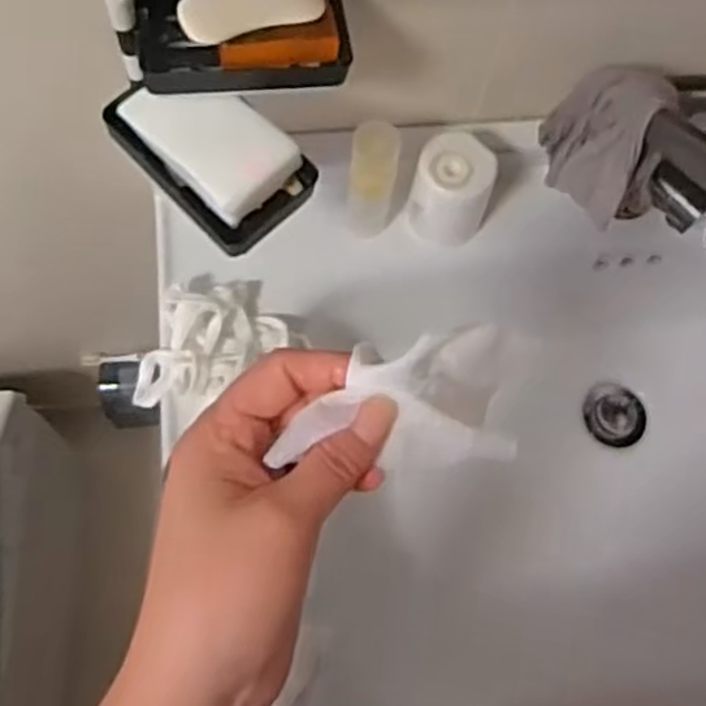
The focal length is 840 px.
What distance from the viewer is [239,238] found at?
1.686 ft

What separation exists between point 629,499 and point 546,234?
0.872 feet

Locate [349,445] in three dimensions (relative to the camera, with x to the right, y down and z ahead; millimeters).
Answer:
(-1, 31, 309)

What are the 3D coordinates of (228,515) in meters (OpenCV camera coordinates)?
(-0.043, 0.053, 0.297)

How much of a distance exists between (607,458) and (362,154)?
0.411m

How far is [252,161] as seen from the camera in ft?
1.634

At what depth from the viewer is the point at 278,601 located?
0.960 feet

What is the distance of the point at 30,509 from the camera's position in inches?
45.50

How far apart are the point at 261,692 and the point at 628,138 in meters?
0.386

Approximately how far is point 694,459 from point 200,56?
58.3cm

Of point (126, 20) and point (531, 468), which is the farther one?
point (531, 468)

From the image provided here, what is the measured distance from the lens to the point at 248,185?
1.628 feet

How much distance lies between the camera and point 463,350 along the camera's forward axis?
326 mm

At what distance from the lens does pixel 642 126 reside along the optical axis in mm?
507

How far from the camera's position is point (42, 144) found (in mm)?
1533

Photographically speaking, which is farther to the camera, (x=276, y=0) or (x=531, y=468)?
(x=531, y=468)

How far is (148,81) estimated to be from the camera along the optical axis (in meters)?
0.474

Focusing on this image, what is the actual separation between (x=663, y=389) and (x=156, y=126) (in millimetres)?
547

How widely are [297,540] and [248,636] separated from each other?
3.3 centimetres

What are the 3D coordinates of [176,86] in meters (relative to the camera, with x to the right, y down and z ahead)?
(-0.105, -0.160, 0.484)
